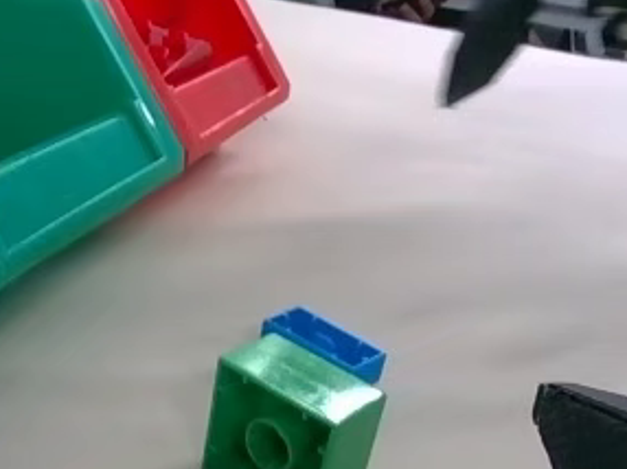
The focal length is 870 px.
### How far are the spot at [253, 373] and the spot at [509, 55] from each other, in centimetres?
21 cm

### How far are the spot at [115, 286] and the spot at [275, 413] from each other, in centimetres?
11 cm

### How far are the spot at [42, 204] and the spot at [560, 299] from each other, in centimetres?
18 cm

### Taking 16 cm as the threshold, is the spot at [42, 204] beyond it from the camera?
yes

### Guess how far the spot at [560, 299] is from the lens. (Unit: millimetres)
304 mm

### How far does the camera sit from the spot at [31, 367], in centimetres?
21 cm

